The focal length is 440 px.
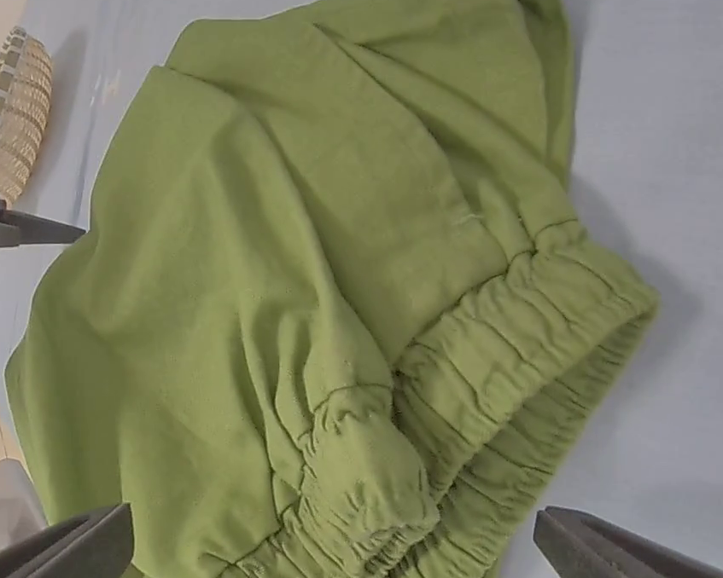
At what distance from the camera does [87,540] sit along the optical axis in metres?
0.066

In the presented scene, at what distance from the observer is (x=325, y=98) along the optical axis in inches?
6.04

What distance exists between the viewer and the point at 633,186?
117 mm

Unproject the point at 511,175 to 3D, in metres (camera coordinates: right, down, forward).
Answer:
(0.045, -0.034, 0.128)

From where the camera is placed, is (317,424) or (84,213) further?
(84,213)

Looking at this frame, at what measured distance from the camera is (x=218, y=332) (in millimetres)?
156

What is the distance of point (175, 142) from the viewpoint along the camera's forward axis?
182mm

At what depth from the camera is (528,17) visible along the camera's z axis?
0.127 metres

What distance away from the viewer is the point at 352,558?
0.353 ft

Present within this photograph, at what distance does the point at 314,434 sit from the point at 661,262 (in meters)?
0.106

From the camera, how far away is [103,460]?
16.1 cm

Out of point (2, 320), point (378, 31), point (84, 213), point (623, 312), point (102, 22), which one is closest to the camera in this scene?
point (623, 312)

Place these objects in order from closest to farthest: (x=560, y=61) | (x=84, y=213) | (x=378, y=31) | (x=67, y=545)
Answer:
(x=67, y=545) < (x=560, y=61) < (x=378, y=31) < (x=84, y=213)

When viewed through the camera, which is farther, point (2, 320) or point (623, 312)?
point (2, 320)

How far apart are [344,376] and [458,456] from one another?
34 millimetres

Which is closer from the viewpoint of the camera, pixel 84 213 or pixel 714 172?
pixel 714 172

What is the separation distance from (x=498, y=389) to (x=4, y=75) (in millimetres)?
545

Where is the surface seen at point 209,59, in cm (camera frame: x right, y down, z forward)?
(-7.4, -11.5, 19.8)

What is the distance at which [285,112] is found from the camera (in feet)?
0.516

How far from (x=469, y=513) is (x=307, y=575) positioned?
49 mm

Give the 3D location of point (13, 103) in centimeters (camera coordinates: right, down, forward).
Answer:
(-36.9, -20.3, 36.9)

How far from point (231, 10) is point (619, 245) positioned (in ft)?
0.850

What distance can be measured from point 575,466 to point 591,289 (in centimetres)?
5.4
